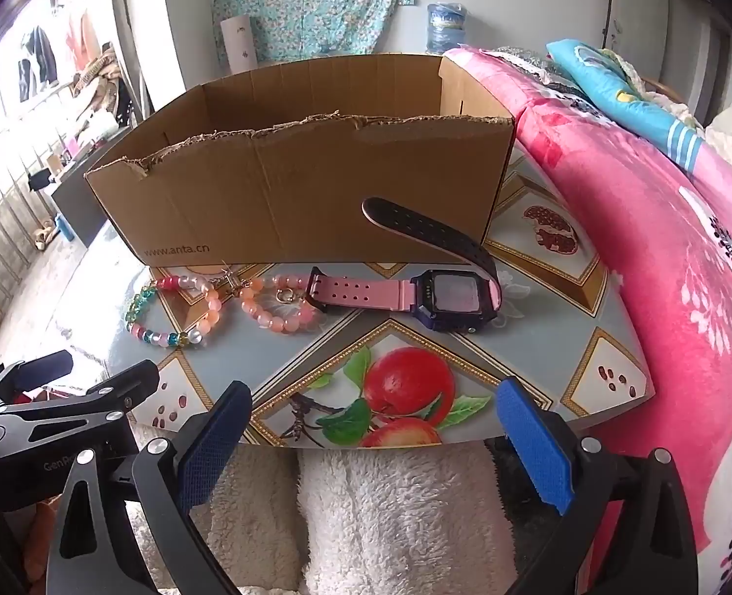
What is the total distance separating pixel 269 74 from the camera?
0.883 ft

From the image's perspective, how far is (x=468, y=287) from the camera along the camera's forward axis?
18.2cm

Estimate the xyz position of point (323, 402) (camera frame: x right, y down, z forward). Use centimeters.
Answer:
(-2.3, 5.7, 15.6)

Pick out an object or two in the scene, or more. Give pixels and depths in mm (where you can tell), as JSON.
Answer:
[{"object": "pink floral blanket", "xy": [669, 270]}, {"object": "table", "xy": [546, 338], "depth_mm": 167}, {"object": "open cardboard box", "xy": [301, 182], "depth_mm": 161}, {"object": "smaller peach bead bracelet", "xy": [277, 302]}, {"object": "multicoloured bead bracelet", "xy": [176, 314]}]

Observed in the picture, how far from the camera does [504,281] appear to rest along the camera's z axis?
19.6 cm

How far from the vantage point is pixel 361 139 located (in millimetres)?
139

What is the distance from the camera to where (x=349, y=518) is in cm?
12.1

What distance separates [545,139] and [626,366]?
338 millimetres

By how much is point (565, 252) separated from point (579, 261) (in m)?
0.015

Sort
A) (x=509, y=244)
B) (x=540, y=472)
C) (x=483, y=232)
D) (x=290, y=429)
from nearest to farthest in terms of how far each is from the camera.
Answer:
(x=540, y=472), (x=290, y=429), (x=483, y=232), (x=509, y=244)

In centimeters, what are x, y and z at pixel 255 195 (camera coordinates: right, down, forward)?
(-6.7, -6.2, 16.8)

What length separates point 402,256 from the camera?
0.209m

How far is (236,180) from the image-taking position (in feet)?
0.517

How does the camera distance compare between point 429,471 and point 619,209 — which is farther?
point 619,209

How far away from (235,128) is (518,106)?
452mm

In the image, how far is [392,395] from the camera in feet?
0.510

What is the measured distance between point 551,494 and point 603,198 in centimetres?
32.1

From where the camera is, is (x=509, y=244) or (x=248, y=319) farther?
(x=509, y=244)
